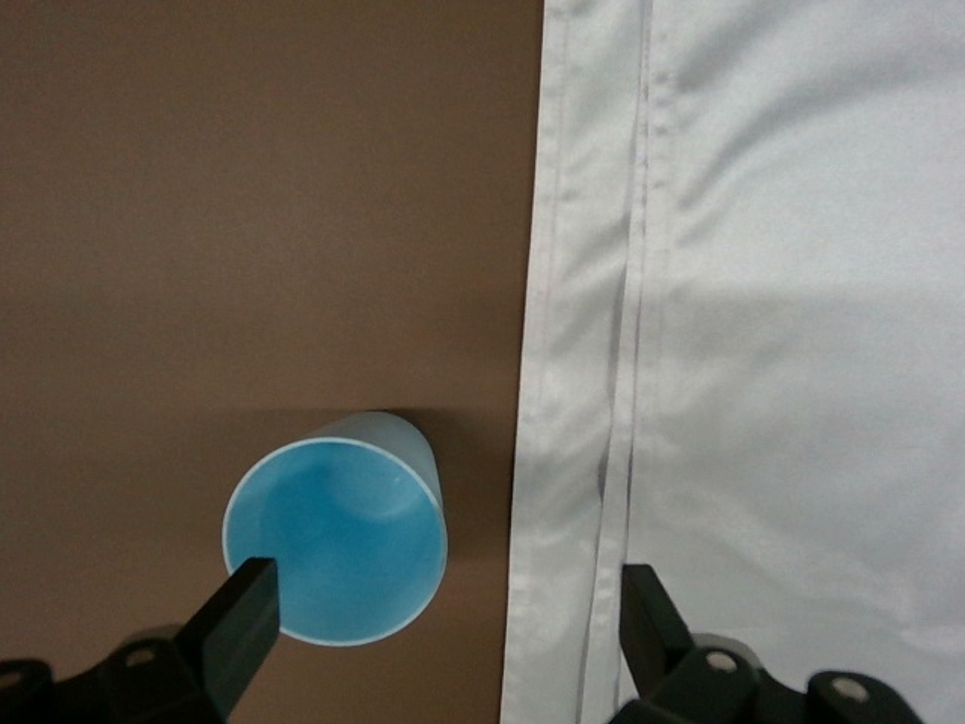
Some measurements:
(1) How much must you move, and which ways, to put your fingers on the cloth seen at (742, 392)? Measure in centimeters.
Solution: right: 13.0, up: 4.1, forward: 11.4
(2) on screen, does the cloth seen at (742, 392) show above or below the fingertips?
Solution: above
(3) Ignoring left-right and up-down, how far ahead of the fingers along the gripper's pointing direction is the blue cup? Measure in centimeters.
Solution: 11.5
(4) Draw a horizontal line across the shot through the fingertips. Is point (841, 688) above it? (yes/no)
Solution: no
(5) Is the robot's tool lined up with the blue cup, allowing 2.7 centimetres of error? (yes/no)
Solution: no
